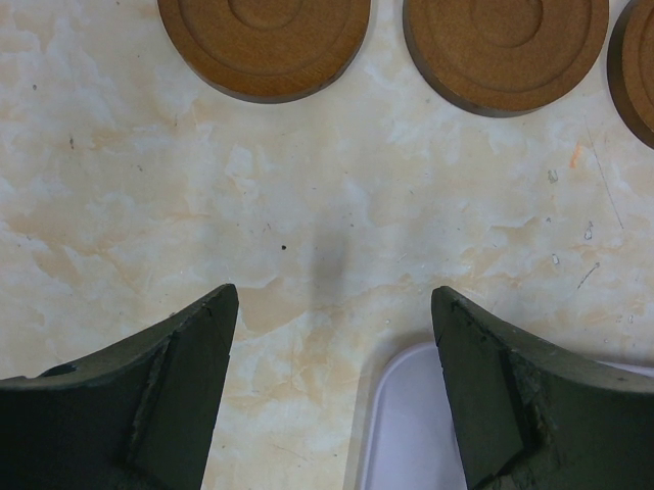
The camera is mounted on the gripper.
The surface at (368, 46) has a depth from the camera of 0.217 m.
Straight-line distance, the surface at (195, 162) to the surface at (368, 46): 0.113 m.
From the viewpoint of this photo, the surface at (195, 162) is 0.215 m away.
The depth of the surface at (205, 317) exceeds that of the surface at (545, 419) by 0.047 m.
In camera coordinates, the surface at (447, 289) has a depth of 0.139 m.
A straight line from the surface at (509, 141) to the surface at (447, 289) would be 0.126 m long.
